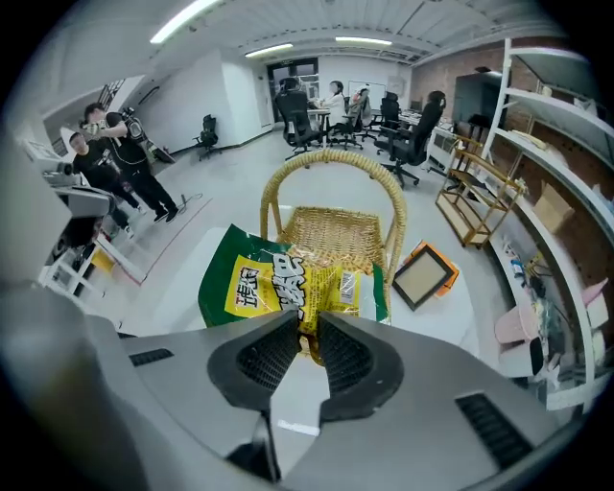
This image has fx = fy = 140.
nearer of pixel column 349, row 118 and the handled woven wicker basket seen at column 331, row 231:
the handled woven wicker basket seen at column 331, row 231
pixel column 416, row 243 range from camera:
1.00 m
sensor-to-pixel column 434, row 167 distance:
2.08 m
pixel column 259, row 126 camera depth:
3.96 m
lens-to-pixel column 304, row 371 distance:
0.25 m
depth at pixel column 179, row 198:
1.71 m
pixel column 349, row 201 camera depth:
1.37 m
